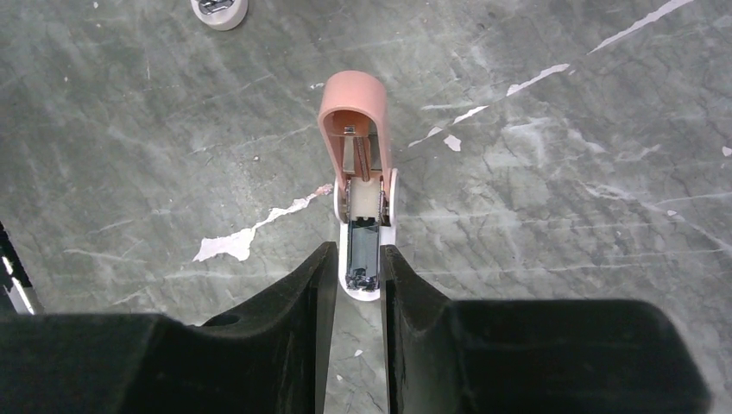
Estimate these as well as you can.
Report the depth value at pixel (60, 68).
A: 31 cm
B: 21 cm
B
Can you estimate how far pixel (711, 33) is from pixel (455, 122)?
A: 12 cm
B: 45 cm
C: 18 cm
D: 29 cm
A
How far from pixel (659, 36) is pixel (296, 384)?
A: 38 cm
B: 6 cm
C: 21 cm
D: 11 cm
C
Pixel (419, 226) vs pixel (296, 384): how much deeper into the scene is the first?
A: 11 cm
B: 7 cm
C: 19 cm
A
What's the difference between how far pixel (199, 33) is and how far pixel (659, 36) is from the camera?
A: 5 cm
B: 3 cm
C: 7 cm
B
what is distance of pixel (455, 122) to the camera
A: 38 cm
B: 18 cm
B
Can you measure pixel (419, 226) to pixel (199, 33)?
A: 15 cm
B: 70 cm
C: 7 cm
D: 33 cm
A
